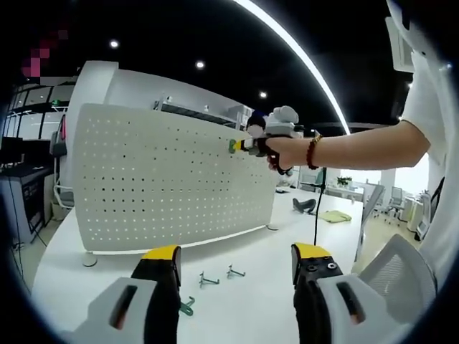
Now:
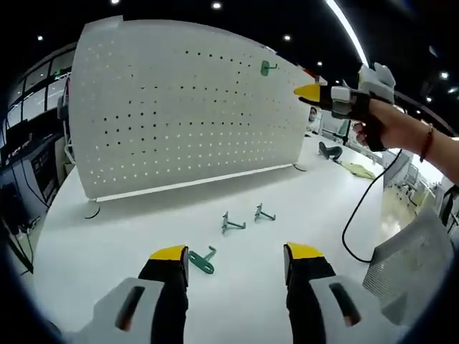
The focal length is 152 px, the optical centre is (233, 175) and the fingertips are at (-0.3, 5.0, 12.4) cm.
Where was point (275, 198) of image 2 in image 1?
[245, 259]
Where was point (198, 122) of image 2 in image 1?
[178, 190]
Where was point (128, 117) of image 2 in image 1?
[122, 180]
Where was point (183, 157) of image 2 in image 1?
[166, 218]
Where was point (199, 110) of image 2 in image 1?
[178, 179]
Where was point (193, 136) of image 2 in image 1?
[174, 201]
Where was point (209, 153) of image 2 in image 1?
[188, 215]
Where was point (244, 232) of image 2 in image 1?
[218, 287]
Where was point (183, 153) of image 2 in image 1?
[166, 215]
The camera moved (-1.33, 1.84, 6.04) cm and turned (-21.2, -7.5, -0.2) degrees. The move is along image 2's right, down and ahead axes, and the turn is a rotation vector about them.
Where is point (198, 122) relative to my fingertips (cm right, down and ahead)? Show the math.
Match in image 1: (178, 190)
Lens distortion: too large to triangulate
Estimated depth ≈ 30.7 cm
Right of the camera ≈ -7.6 cm
Down from the camera ≈ -11.3 cm
Offset = (right, down, depth) - fingertips = (-7.6, -11.3, 30.7) - (-0.3, 5.0, 12.4) = (-7.3, -16.3, 18.3) cm
Between the fingers? no
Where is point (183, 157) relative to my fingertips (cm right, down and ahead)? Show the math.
Match in image 1: (166, 218)
Lens distortion: small
Without the rotation = (166, 218) rotated by (21.2, 7.5, 0.2) degrees = (190, 160)
Parallax in x = 190 - 183 = 7 px, too small to triangulate
Estimated depth ≈ 32.5 cm
Right of the camera ≈ -11.2 cm
Down from the camera ≈ -4.1 cm
Offset = (right, down, depth) - fingertips = (-11.2, -4.1, 32.5) - (-0.3, 5.0, 12.4) = (-10.9, -9.1, 20.1) cm
Between the fingers? no
